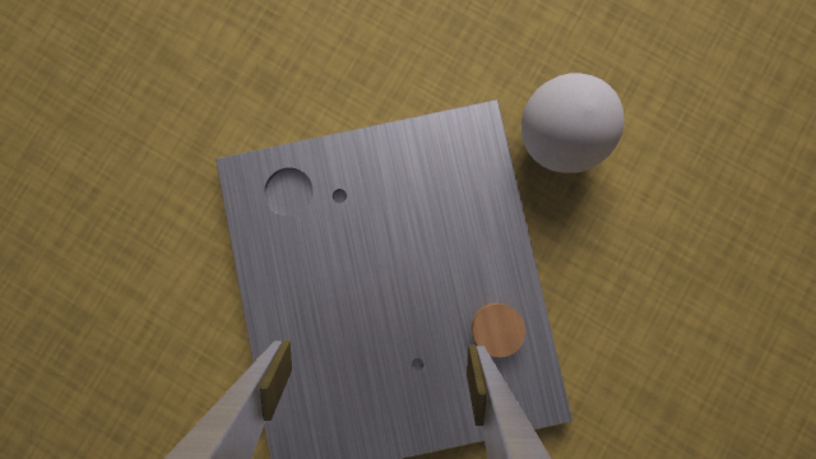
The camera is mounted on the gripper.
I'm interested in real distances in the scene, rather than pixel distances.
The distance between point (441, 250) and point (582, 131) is 3 in.
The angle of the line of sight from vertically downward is 4 degrees.
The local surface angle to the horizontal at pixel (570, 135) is 35 degrees.
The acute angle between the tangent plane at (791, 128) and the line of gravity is 90 degrees.
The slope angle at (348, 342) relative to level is 0 degrees.
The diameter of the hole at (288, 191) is 1 in.
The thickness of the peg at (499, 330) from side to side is 1 in.
